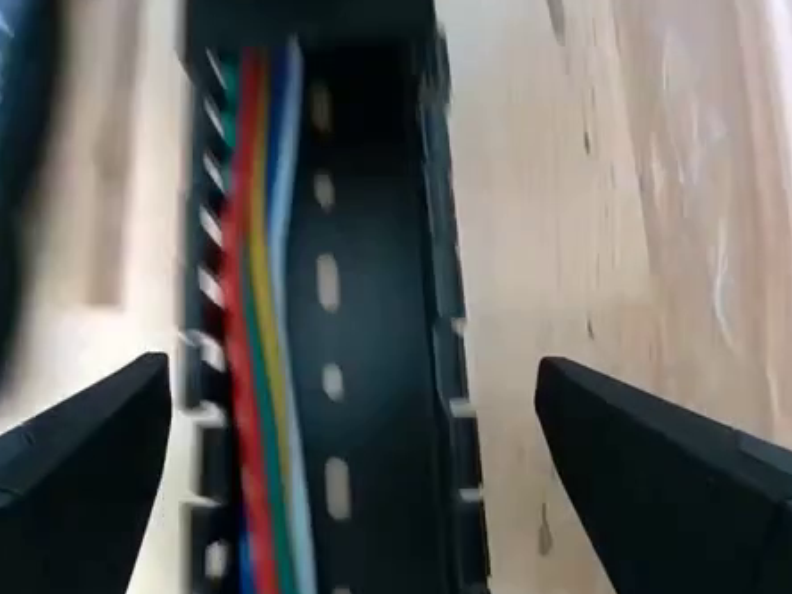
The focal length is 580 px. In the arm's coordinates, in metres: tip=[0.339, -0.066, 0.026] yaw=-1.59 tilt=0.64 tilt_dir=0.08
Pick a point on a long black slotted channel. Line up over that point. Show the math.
Long black slotted channel: at (350, 229)
Going straight down, the gripper lands at: (364, 400)
Offset right in the picture ≈ -0.003 m
Offset up in the picture ≈ 0.041 m
Picture right, in the arm's axes = (cos(yaw), sin(yaw)) = (cos(-1.59), sin(-1.59)) = (-0.019, -1.000)
Picture up, in the arm's axes = (-sin(yaw), cos(yaw)) = (1.000, -0.019)
Move = offset right · picture right + offset up · picture up = -0.003 · (-0.019, -1.000) + 0.041 · (1.000, -0.019) = (0.041, 0.002) m
Target = tip + move = (0.339, -0.066) + (0.041, 0.002) = (0.380, -0.064) m
Length of the move = √(0.041² + 0.002²) = 0.041 m
Lined up to begin with (within 0.02 m)? 0.041 ≥ 0.02, so no
